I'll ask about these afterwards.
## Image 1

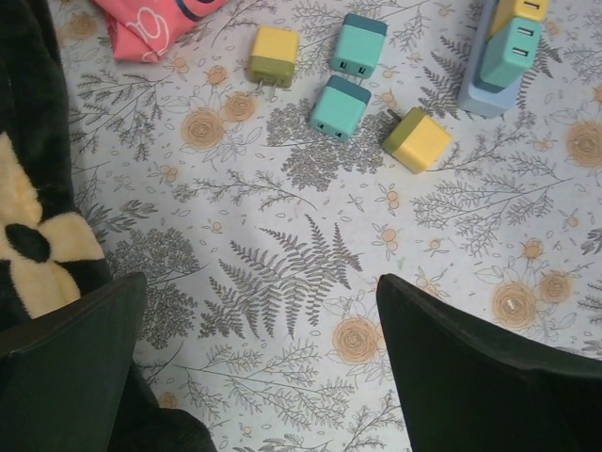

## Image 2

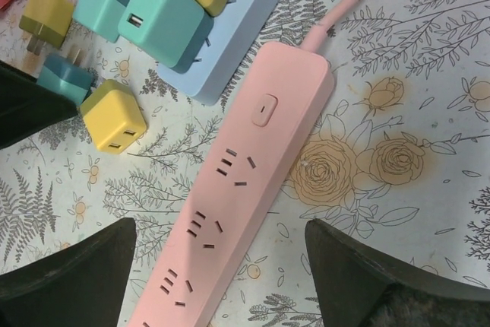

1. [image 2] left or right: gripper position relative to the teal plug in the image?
right
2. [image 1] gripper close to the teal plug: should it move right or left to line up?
right
